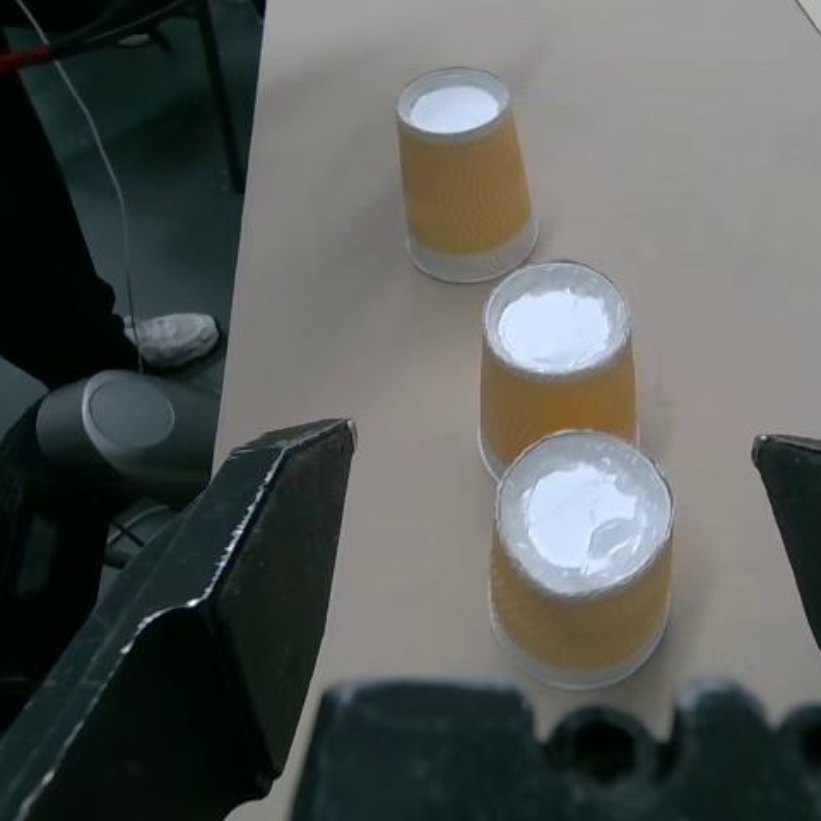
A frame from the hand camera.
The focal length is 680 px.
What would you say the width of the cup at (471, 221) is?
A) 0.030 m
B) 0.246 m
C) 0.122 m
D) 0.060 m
D
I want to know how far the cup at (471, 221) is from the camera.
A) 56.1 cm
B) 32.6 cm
B
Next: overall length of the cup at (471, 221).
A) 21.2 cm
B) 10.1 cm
B
